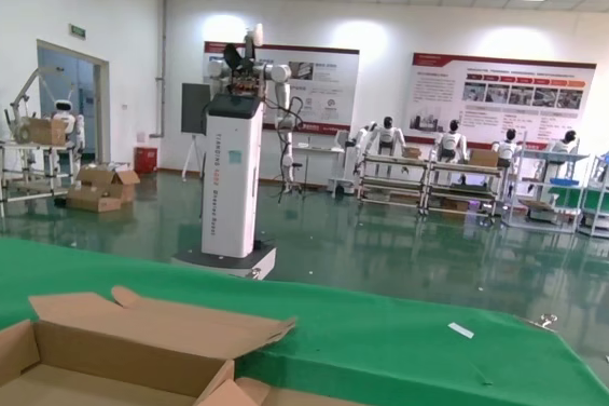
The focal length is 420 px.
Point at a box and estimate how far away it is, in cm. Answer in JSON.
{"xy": [481, 157], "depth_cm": 580.7}
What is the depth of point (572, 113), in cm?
589.4
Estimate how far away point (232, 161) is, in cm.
250.0
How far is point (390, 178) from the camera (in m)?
6.106
